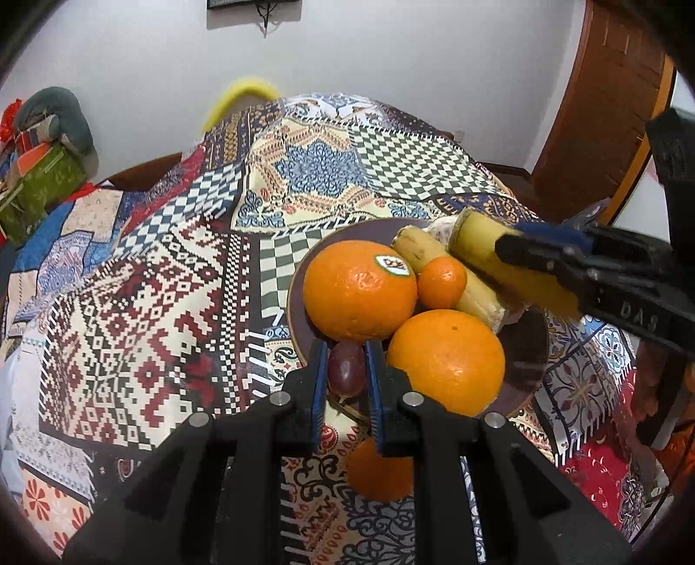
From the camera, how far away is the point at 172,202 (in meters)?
0.28

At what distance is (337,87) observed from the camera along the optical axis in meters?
1.06

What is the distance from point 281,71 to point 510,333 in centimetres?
131.6

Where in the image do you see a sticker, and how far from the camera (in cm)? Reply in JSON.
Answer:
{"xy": [392, 265], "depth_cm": 14.0}

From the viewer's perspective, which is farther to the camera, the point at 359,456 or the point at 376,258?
the point at 376,258

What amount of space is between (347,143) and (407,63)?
3.723ft

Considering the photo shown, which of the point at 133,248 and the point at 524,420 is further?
the point at 133,248

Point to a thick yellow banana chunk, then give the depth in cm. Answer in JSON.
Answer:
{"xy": [474, 235], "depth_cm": 16.2}

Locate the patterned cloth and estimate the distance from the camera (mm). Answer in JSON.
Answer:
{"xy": [143, 304], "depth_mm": 146}

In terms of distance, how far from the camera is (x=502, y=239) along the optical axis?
136mm

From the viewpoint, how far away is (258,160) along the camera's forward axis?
11.28 inches

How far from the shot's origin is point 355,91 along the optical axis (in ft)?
3.62

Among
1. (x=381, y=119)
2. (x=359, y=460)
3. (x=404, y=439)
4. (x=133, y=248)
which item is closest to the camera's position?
(x=404, y=439)

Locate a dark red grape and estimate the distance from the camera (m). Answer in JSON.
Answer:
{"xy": [345, 374], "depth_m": 0.118}

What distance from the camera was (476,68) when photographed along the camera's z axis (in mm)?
1059

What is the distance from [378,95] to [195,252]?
1367mm

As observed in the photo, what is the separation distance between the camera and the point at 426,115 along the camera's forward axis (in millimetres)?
1300

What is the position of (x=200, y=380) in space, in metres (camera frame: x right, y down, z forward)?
(-0.084, 0.057, 0.128)

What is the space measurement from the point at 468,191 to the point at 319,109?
0.29m

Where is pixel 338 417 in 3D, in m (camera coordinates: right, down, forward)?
(-0.006, 0.074, 0.132)

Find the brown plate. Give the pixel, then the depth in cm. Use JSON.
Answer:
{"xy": [524, 348], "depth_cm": 16.0}

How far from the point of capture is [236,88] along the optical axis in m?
0.91

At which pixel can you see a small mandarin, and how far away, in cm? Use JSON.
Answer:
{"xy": [442, 281], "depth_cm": 14.4}
